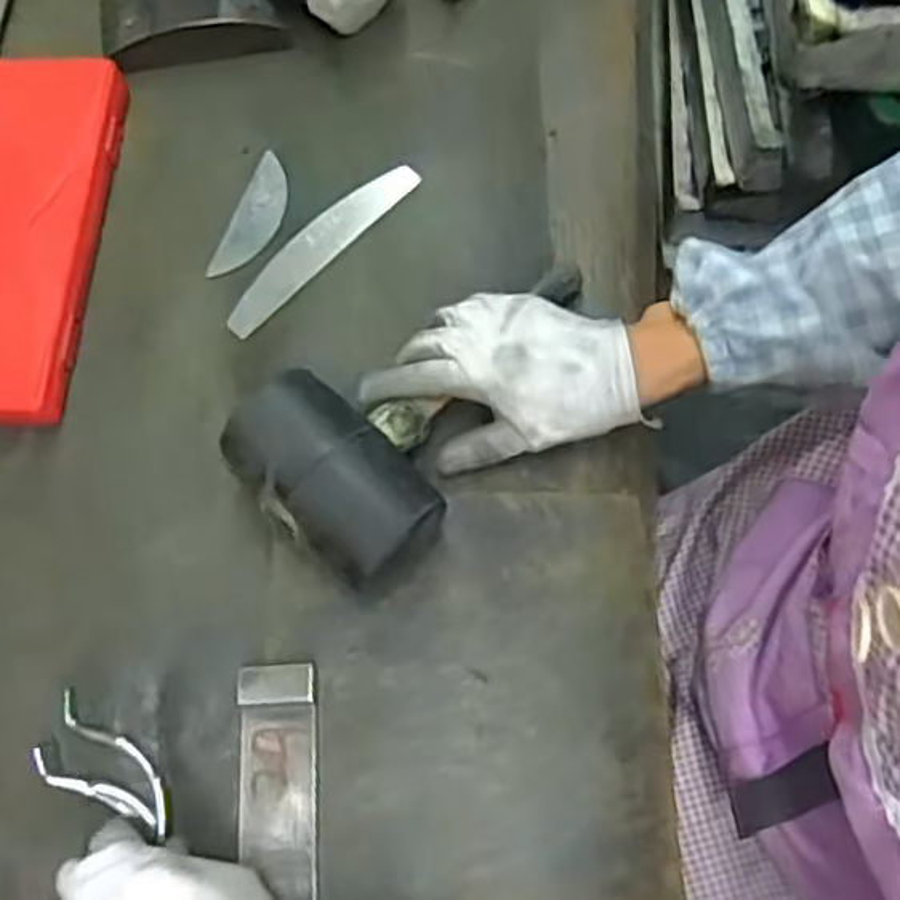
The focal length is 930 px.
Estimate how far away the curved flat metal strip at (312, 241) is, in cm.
59.7
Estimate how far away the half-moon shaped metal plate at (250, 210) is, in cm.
61.1
